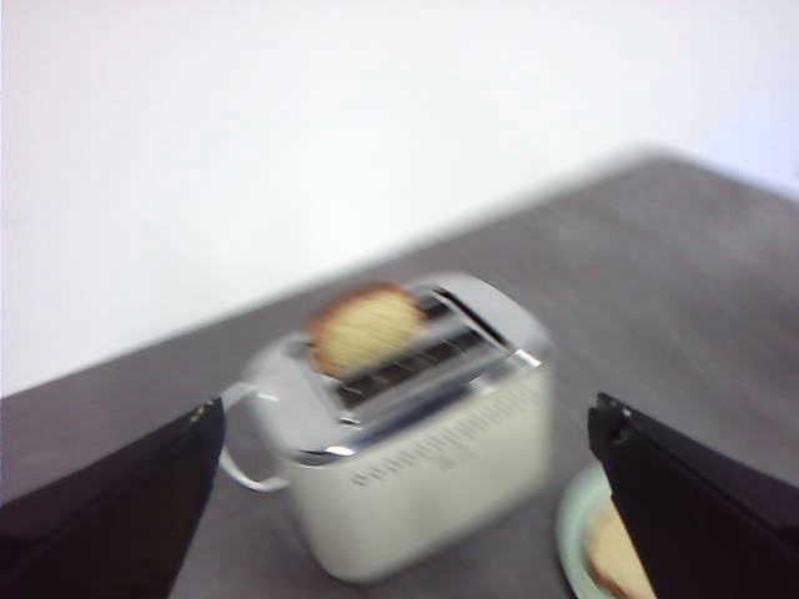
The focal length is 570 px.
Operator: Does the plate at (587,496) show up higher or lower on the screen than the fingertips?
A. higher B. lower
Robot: B. lower
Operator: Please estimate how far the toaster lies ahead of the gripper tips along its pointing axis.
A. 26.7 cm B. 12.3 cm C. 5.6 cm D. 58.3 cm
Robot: A. 26.7 cm
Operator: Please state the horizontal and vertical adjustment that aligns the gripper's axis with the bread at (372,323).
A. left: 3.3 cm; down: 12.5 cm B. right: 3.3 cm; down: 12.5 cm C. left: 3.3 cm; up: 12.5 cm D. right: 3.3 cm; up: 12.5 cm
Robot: A. left: 3.3 cm; down: 12.5 cm
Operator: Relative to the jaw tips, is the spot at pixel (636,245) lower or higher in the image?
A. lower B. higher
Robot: B. higher
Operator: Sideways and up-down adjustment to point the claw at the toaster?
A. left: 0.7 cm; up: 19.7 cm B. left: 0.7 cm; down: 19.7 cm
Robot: B. left: 0.7 cm; down: 19.7 cm
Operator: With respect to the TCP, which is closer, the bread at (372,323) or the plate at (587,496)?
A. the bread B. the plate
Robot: B. the plate
